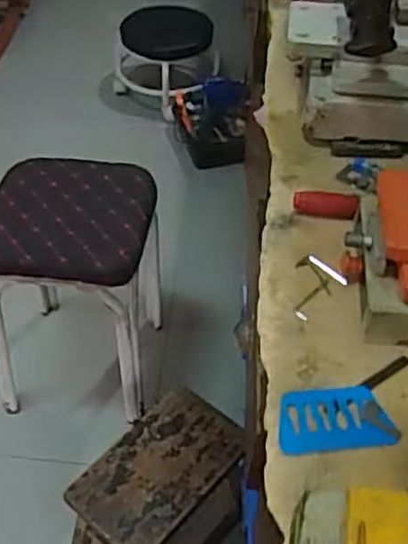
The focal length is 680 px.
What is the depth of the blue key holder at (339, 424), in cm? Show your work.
Opposite edges: (278, 445), (400, 432)
Physical size ~ 10.4 cm
Apparent size = sqrt((400 - 278)**2 + (445 - 432)**2) = 123 px
Distance = focal length * physical size / apparent size = 680 * 10.4 / 123 = 57.5 cm
